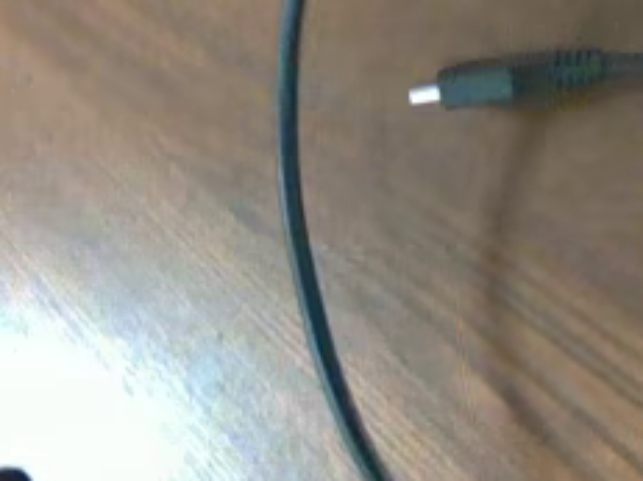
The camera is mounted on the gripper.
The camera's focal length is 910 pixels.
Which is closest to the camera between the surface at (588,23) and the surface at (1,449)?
surface at (588,23)

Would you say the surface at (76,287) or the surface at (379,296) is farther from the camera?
surface at (76,287)

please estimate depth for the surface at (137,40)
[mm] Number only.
343

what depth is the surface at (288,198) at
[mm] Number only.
283

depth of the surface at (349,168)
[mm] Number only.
275

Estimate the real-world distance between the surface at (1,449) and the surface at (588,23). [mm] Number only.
231

